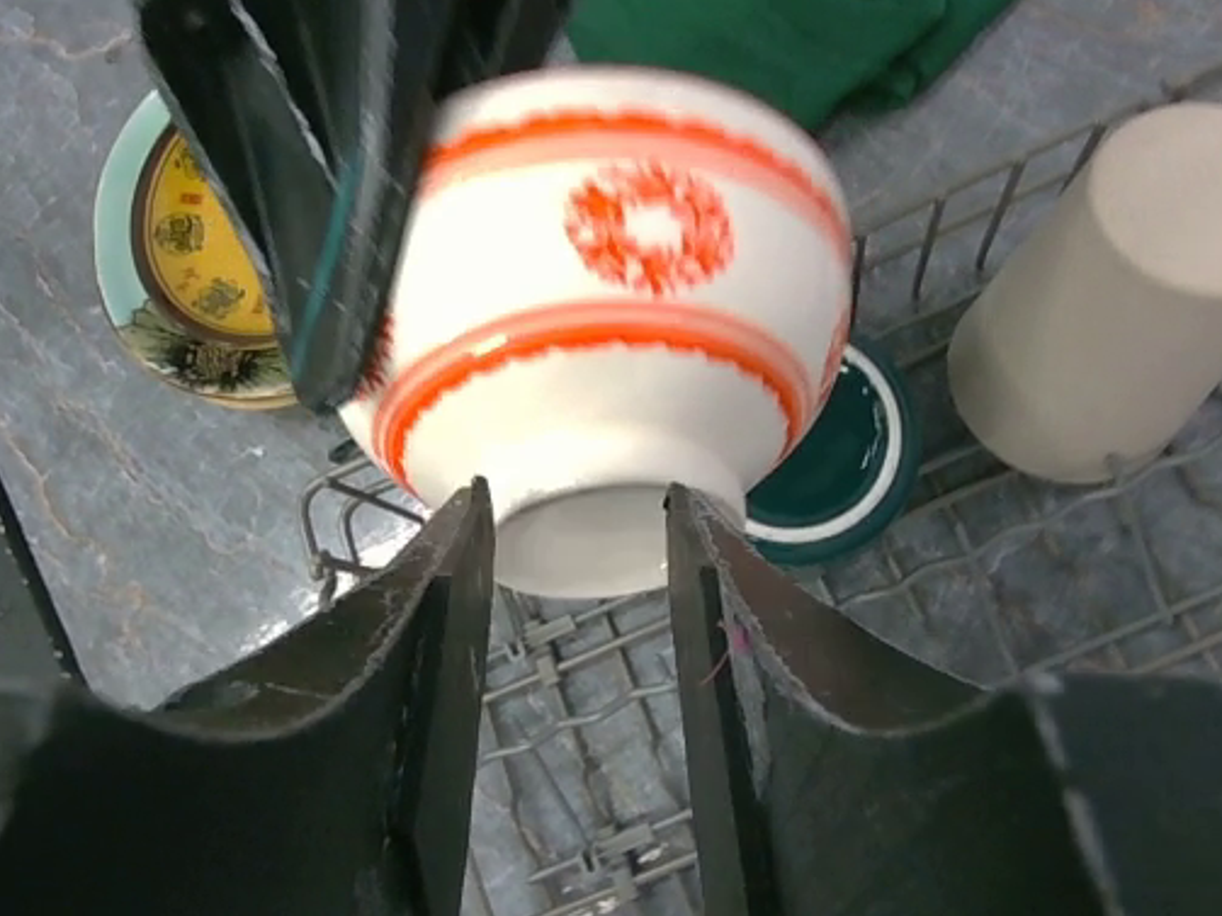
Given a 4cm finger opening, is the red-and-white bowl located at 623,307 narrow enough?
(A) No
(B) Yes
(A)
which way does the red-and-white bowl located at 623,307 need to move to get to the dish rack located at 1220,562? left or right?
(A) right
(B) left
(A)
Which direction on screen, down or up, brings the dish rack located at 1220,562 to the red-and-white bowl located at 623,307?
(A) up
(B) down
(A)
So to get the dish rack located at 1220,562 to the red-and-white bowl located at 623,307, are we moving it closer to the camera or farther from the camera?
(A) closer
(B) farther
(A)
